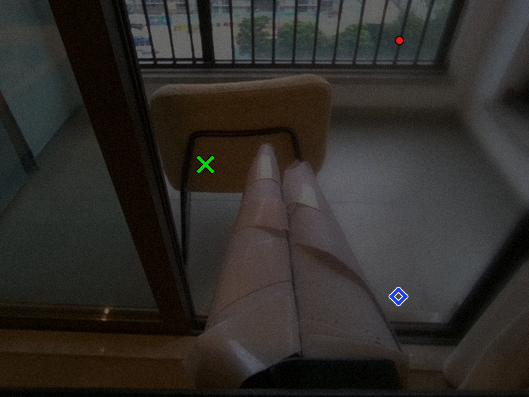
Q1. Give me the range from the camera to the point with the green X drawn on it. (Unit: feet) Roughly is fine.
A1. 4

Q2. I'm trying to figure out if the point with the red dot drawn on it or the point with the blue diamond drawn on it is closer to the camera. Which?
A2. point with the blue diamond drawn on it

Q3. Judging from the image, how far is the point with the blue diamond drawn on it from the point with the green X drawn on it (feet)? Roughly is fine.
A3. 3

